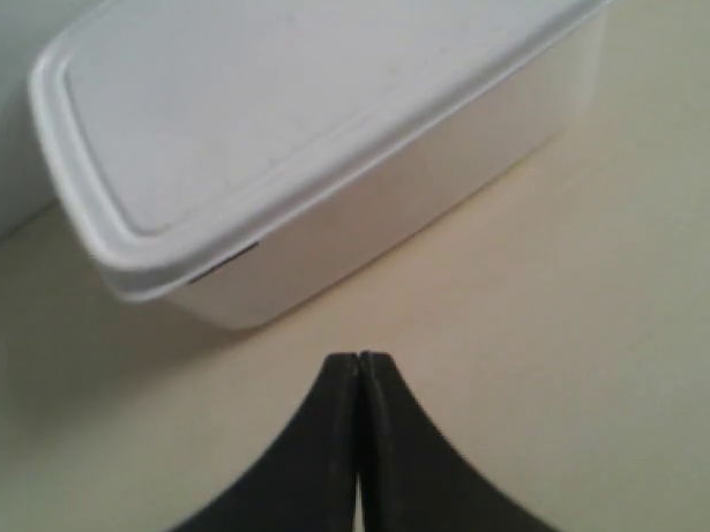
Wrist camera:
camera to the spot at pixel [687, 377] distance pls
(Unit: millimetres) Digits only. 166
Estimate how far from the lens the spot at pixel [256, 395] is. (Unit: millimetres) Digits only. 202
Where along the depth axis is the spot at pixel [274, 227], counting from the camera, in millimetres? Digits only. 158
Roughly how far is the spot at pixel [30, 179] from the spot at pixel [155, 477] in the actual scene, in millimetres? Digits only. 147
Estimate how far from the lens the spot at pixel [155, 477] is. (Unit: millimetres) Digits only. 200
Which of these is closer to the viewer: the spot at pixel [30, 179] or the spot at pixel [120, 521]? spot at pixel [120, 521]
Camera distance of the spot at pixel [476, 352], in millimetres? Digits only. 186
